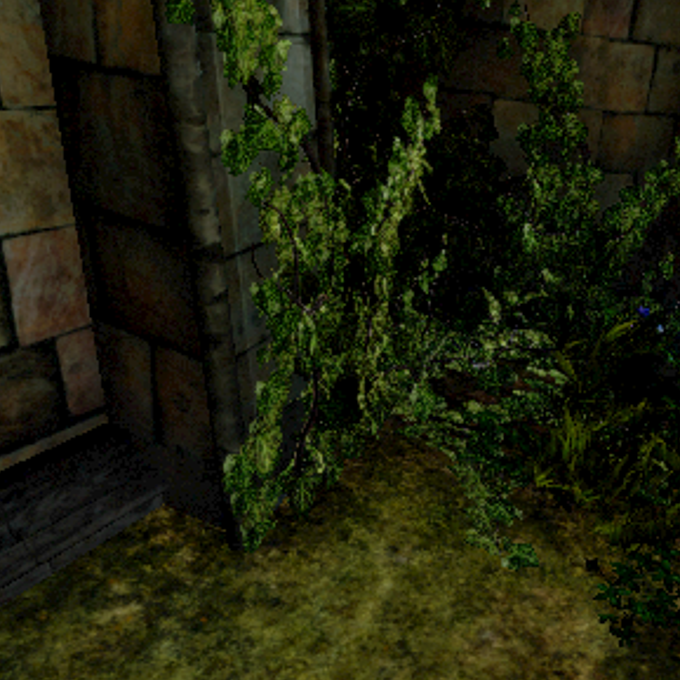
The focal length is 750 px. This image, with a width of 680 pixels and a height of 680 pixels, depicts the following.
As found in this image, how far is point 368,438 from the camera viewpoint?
4.05m

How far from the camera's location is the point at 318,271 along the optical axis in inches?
132

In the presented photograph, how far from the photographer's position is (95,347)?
3587 mm

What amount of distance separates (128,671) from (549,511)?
1.91 meters

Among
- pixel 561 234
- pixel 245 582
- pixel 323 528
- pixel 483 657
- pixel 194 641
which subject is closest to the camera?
pixel 483 657

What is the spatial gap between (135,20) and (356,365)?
5.00 ft

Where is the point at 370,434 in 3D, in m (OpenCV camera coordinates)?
(0.19, 0.51, 4.04)

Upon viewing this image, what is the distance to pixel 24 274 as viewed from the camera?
128 inches

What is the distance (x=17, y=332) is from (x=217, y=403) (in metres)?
0.83

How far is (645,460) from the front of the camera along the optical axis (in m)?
3.27

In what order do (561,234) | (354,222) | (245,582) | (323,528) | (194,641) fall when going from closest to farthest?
(194,641) < (245,582) < (323,528) < (354,222) < (561,234)

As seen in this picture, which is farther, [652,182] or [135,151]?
[652,182]

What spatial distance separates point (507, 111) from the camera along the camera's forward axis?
4.86m

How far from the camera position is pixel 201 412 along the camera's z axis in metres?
3.35

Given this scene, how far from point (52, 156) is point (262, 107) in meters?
0.83

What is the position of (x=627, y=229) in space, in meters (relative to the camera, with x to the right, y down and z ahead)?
(2.02, -0.77, 5.02)

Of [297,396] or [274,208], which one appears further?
[297,396]

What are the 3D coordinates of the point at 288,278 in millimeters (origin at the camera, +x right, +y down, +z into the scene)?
(-172, -230, 3064)

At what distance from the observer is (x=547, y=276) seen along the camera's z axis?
4869 mm

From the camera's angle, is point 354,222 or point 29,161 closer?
point 29,161

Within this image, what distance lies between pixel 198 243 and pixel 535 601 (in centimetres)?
194

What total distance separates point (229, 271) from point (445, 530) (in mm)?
1494

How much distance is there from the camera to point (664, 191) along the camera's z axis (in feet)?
16.6
